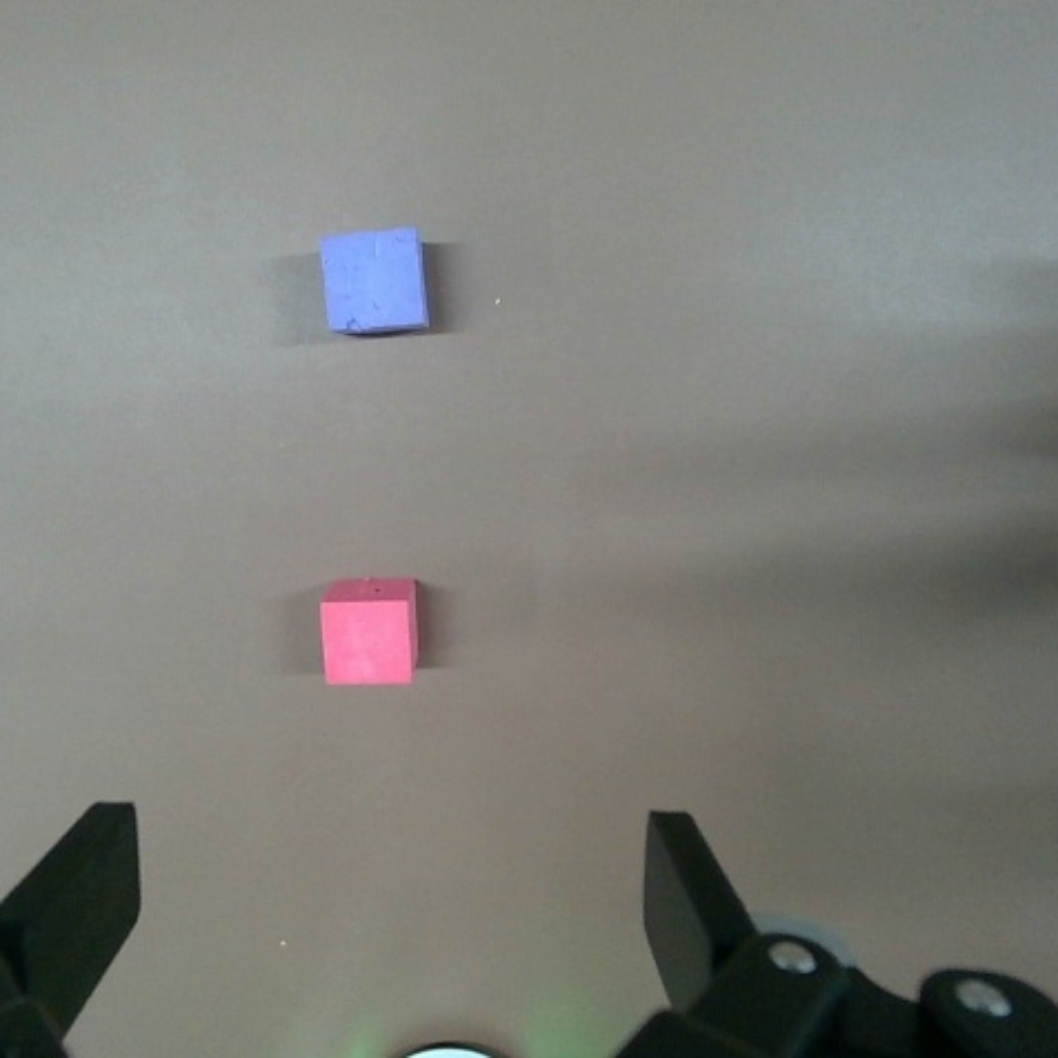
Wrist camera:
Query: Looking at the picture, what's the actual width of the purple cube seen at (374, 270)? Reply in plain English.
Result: The breadth of the purple cube seen at (374, 270) is about 6.2cm.
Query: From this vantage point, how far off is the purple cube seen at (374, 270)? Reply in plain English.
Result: The estimated depth of the purple cube seen at (374, 270) from the camera is 54.2cm.
